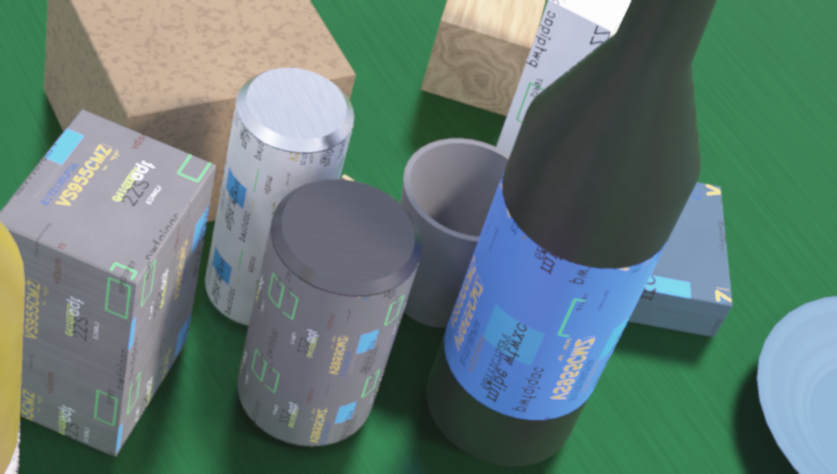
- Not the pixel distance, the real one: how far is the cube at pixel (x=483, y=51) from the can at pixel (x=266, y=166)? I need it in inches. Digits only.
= 9.3
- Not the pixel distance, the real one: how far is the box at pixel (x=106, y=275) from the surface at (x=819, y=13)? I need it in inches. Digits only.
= 23.9
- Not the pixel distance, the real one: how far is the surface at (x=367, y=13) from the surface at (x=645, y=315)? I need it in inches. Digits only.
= 10.4
